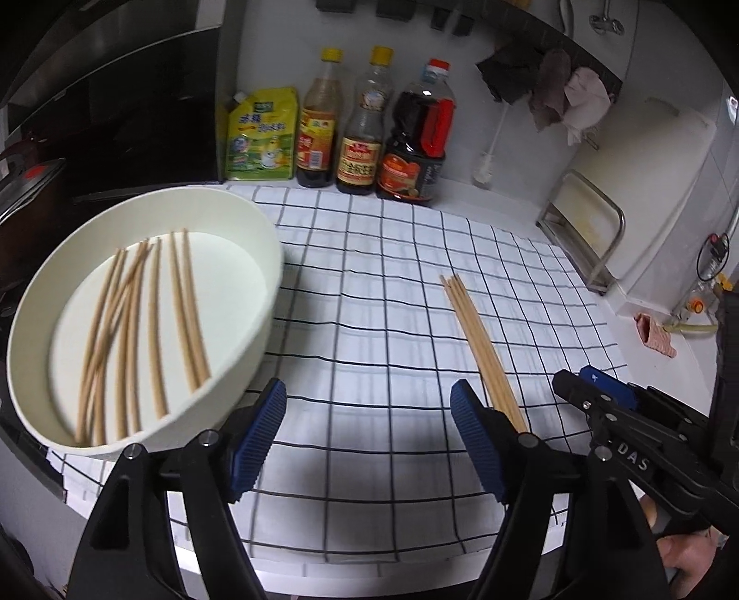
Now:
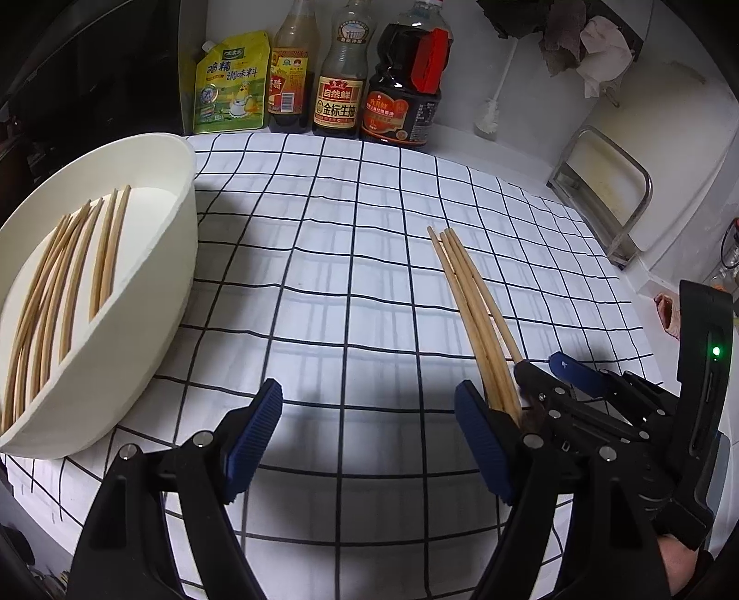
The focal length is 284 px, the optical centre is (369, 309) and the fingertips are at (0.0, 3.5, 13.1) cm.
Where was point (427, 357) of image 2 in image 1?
[444, 372]
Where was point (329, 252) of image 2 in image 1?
[367, 297]
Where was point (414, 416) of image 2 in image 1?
[438, 413]
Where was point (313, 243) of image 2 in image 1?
[355, 290]
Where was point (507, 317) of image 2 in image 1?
[499, 343]
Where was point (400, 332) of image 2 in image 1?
[424, 355]
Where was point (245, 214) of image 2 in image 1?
[296, 264]
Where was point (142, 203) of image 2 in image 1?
[206, 248]
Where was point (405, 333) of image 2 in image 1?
[427, 356]
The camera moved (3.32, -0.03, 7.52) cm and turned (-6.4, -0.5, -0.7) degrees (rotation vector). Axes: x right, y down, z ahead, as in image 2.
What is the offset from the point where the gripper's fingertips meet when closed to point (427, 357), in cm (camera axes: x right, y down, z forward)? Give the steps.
Same point in image 1: (444, 372)
Lens distortion: too large to triangulate
Estimated depth ≈ 18.2 cm
Right of the camera ≈ 3.9 cm
Down from the camera ≈ 3.1 cm
From the fingertips = (right, down, depth) - fingertips = (3.9, 3.1, 18.2) - (0.0, 3.5, 13.1) = (3.9, -0.4, 5.1) cm
Between the fingers? no
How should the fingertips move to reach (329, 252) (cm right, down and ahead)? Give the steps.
Same point in image 1: (367, 297)
Lens distortion: small
With the camera's turn undone = (367, 297) rotated by (6.4, 0.5, 0.7) degrees = (370, 265)
Disparity in x = 370 - 329 = 41 px
Pixels from centre = 370 - 369 = 1 px
Depth = (focal length * move right - pixels from centre * move ahead) / disparity = (284 * 3.32 - 1 * 7.52) / 41 = (942.88 - 7.52) / 41 = 935.36 / 41 = 22.8 cm
Right of the camera ≈ -3.3 cm
Down from the camera ≈ -4.7 cm
From the fingertips = (right, down, depth) - fingertips = (-3.3, -4.7, 22.8) - (0.0, 3.5, 13.1) = (-3.3, -8.2, 9.7) cm
Between the fingers? no
